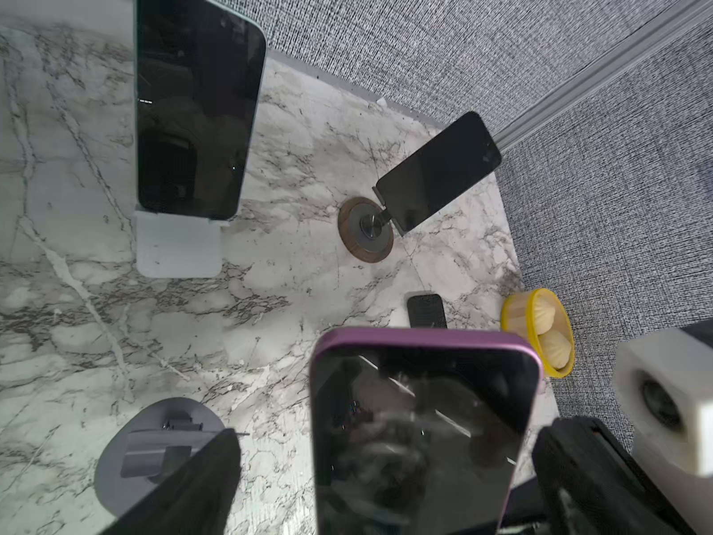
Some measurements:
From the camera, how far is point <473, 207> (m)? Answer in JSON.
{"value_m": 0.608}

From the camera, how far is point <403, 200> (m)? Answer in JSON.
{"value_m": 0.359}

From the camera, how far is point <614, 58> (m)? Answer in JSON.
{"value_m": 0.546}

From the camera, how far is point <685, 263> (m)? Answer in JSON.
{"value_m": 0.477}

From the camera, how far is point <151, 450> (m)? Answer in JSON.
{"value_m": 0.207}

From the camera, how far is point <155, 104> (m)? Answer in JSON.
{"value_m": 0.209}

